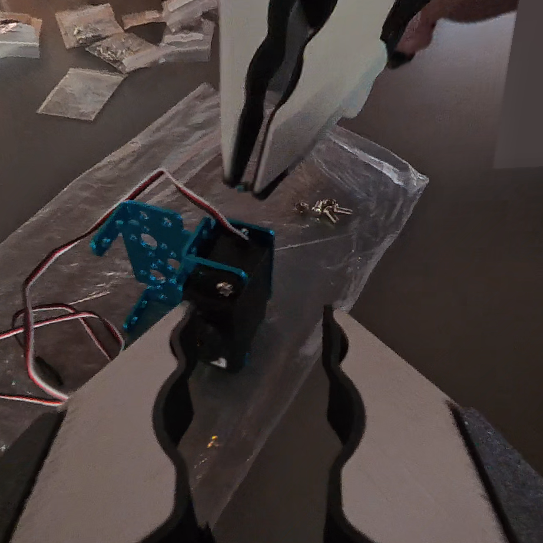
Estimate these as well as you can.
what depth is the surface at (x=177, y=141) at ~31.3 centimetres
Work out how much farther the surface at (x=146, y=191) lies from the camera than the surface at (x=250, y=537) does. ~12.4 centimetres
Is the distance from the camera to the surface at (x=242, y=151) greater than the distance to the surface at (x=144, y=419)? Yes
Report the depth value at the surface at (x=229, y=252). ~17.9 centimetres
